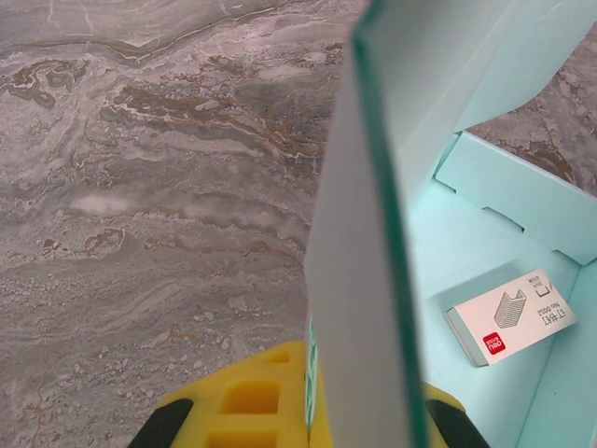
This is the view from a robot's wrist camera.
Before I go further, how long is the small white staple box located at (496, 324)? Answer in centimetres. Number only.
=> 5.6
